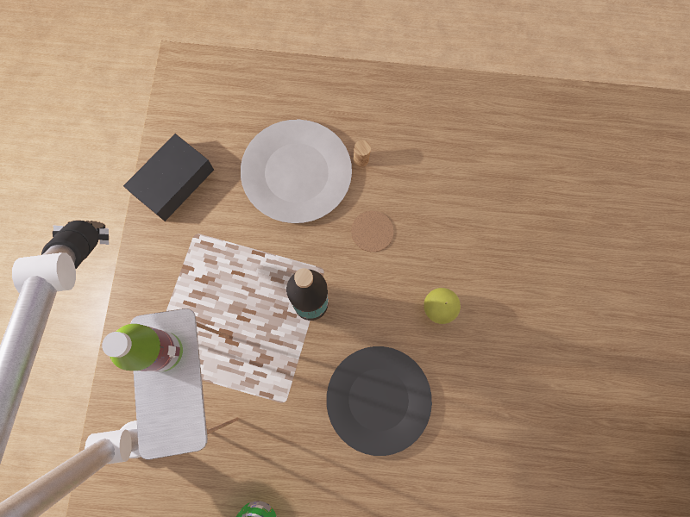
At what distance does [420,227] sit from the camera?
3.809 ft

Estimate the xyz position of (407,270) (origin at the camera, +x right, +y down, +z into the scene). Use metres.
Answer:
(0.141, 0.026, 1.137)

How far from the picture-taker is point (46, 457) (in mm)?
1785

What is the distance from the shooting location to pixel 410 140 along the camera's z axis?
3.970 ft

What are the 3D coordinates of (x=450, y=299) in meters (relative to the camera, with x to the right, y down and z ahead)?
(0.221, 0.086, 1.053)

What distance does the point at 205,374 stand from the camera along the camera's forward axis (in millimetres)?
1073

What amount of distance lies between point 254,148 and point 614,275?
0.878 meters

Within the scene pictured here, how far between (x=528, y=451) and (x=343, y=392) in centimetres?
40.5

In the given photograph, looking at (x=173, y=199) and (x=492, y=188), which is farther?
(x=492, y=188)

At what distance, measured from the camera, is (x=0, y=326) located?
1885 millimetres

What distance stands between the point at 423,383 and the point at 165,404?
1.755 ft

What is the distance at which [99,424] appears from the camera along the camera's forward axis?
1045 mm

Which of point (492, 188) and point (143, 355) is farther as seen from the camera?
point (492, 188)

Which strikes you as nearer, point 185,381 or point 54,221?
point 185,381

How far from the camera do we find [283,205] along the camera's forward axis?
3.791 ft

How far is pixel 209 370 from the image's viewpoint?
3.526ft

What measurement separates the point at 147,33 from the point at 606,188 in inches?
77.08
